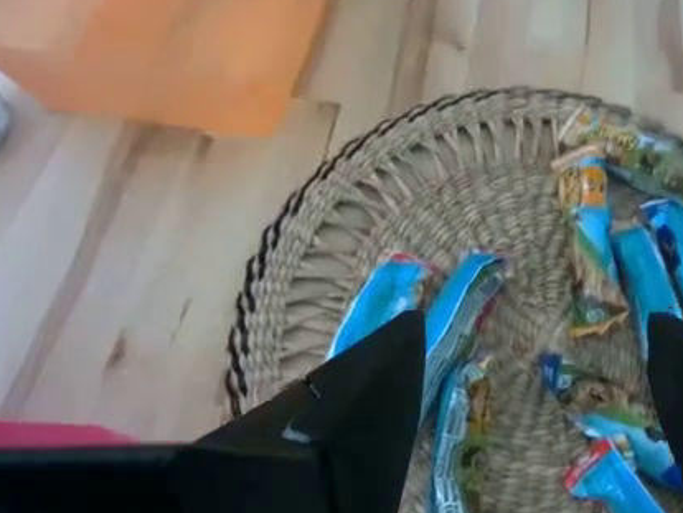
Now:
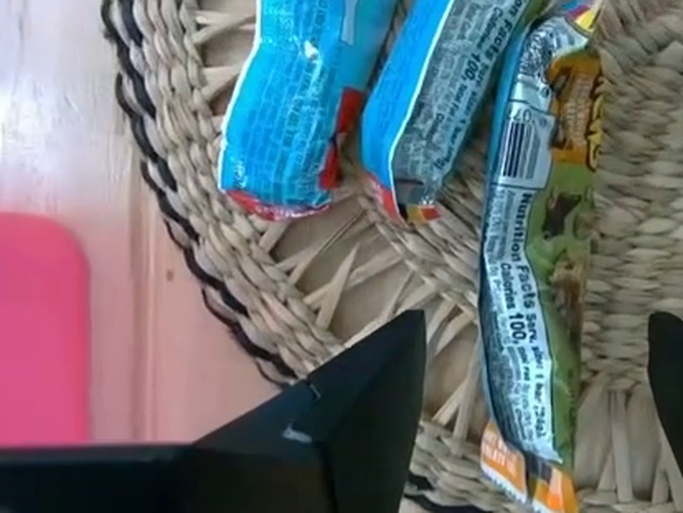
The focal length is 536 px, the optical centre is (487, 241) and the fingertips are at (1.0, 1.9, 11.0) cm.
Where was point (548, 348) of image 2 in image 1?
out of view
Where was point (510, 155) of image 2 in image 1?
[449, 423]
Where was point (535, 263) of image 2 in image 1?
[457, 479]
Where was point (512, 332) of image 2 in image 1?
out of view
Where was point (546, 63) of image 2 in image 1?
[466, 383]
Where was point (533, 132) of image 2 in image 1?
[459, 413]
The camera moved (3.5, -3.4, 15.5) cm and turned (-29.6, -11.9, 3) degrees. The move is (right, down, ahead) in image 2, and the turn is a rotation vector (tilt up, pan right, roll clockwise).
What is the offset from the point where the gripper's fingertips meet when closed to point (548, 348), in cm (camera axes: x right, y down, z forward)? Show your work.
Match in image 1: out of view, so can't triangulate
Depth by eye ≈ 12.7 cm
Right of the camera = (x − centre x) × depth ÷ focal length = (548 − 487) × 12.7 ÷ 536 = 1.4 cm
Down from the camera = (y − centre y) × depth ÷ focal length = (348 − 241) × 12.7 ÷ 536 = 2.5 cm
Offset = (right, down, depth) − fingertips = (1.4, 2.5, 12.7) − (1.0, 1.9, 11.0) = (0.4, 0.6, 1.7) cm
If I closed now, would that point be between the fingertips? maybe
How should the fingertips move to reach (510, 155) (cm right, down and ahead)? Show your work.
Match in image 1: (449, 423)
Lens distortion: small
Corrected for the turn = (449, 423) rotated by (29.6, 11.9, -3) degrees = (565, 136)
Shift in x = 565 − 510 = 55 px
Pixels from centre = 565 − 487 = 78 px
Depth = (focal length × move right − pixels from centre × move ahead) ÷ shift = (536 × 3.5 − 78 × 15.5) ÷ 55 = (1876 − 1209) ÷ 55 = 667 ÷ 55 = 12.1 cm
Right of the camera = (x − centre x) × depth ÷ focal length = (510 − 487) × 12.1 ÷ 536 = 0.5 cm
Down from the camera = (y − centre y) × depth ÷ focal length = (155 − 241) × 12.1 ÷ 536 = -1.9 cm
Offset = (right, down, depth) − fingertips = (0.5, -1.9, 12.1) − (1.0, 1.9, 11.0) = (-0.5, -3.8, 1.1) cm
If I closed now, would that point be between the fingertips? no
